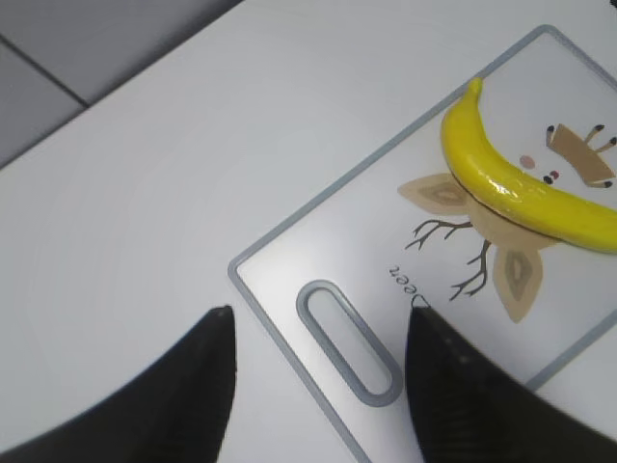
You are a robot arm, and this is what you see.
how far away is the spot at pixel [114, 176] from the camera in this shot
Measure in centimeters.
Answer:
43.7 cm
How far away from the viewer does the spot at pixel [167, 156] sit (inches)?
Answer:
17.2 in
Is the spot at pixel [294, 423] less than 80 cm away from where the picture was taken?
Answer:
Yes
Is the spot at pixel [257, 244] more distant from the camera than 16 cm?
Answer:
Yes
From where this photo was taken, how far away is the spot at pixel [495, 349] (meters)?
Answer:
0.369 m
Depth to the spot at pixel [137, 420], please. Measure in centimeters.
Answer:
7.1 cm
